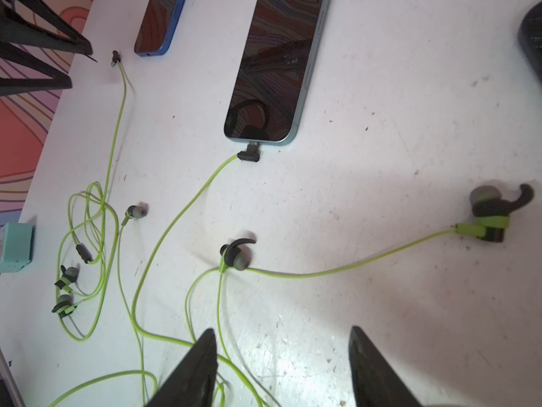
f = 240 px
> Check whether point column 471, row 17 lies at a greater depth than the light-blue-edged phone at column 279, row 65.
no
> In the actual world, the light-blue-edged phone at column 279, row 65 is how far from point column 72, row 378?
37.4 cm
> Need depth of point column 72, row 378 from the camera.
27.6 cm
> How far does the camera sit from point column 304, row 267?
16.1 cm
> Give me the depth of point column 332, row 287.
14.8 cm
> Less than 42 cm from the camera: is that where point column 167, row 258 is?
yes
